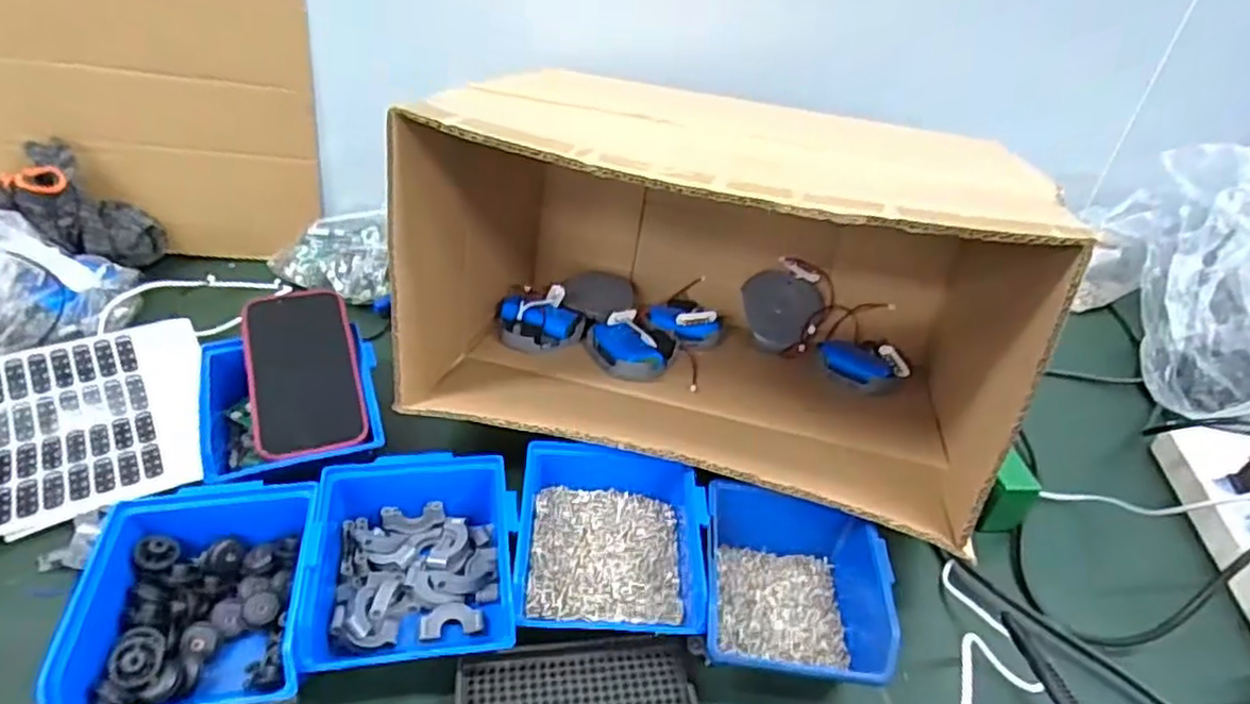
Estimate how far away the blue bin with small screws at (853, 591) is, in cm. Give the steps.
Edges: (802, 499), (802, 676)
Actual size ≈ 11.5 cm
Apparent size = 676 − 499 = 177 px
Focal length ≈ 720 px
Distance = focal length × actual size / apparent size = 720 × 11.5 / 177 = 46.8 cm
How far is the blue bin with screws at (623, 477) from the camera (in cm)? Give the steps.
Edges: (610, 448), (611, 631)
Actual size ≈ 12.0 cm
Apparent size = √((611 − 610)² + (631 − 448)²) = 183 px
Distance = focal length × actual size / apparent size = 720 × 12.0 / 183 = 47.2 cm
